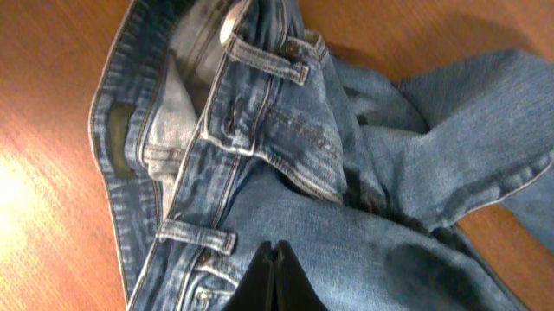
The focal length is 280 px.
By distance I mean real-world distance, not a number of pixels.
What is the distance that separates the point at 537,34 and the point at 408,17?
0.520ft

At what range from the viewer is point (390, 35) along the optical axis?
29.2 centimetres

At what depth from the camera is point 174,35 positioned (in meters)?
0.251

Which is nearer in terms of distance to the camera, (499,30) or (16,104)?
(16,104)

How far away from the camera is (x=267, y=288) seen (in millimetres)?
66

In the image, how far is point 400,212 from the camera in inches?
9.51

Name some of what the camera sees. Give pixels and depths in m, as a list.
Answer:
- waistband (216, 130): 0.208 m

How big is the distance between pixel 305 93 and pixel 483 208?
0.225m

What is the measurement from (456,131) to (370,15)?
0.150m

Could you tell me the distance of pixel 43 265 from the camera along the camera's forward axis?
0.229 metres

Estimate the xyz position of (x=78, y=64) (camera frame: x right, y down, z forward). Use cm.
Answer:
(-17.7, -8.2, 24.6)

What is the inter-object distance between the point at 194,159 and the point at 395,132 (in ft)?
0.550

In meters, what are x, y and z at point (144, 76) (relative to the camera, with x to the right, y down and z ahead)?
(-0.110, -0.066, 0.230)

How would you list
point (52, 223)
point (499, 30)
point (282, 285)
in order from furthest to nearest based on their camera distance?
point (499, 30)
point (52, 223)
point (282, 285)

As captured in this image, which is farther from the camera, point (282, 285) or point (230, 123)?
point (230, 123)

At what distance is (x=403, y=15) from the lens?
0.973 feet

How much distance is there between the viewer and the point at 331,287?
0.623ft

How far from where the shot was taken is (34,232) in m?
0.230
